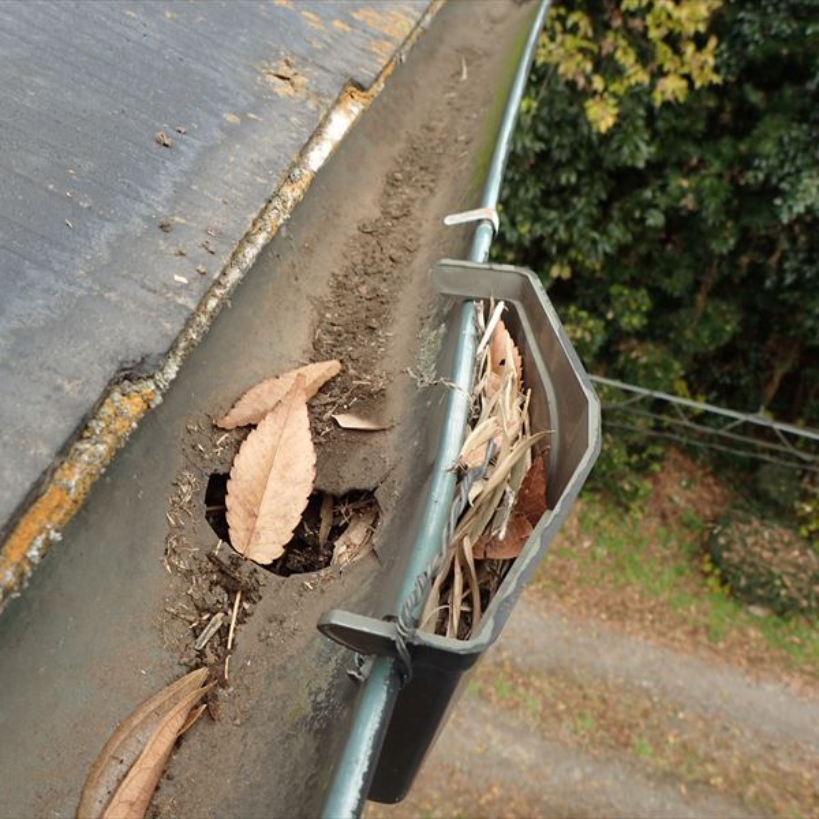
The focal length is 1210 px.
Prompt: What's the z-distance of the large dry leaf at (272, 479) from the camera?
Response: From the lens, the large dry leaf at (272, 479) is about 54.5 cm away.

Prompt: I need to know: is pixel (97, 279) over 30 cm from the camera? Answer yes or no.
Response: Yes

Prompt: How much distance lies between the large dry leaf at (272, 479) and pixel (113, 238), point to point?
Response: The actual distance between the large dry leaf at (272, 479) and pixel (113, 238) is close to 12.7 cm.

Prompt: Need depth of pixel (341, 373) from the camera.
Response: The range from the camera to pixel (341, 373) is 61.6 cm.

